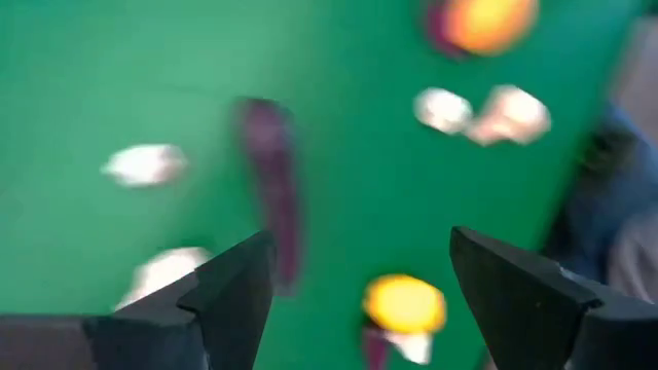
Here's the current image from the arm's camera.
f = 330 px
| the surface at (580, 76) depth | 15.4 in |
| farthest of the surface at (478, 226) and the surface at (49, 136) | the surface at (478, 226) |
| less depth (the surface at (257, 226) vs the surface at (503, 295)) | the surface at (503, 295) |
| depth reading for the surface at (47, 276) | 9.5 in |
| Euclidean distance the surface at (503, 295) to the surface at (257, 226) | 9.2 in |
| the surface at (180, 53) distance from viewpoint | 10.1 in |
